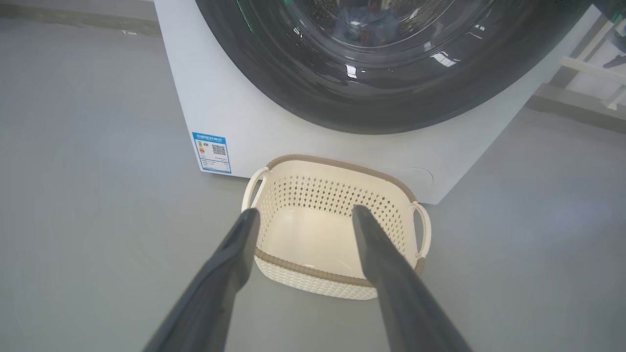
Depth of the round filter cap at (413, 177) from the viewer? 50.1 cm
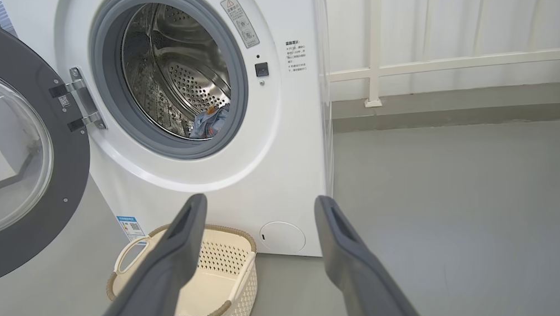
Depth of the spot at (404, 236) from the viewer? 67.6 cm
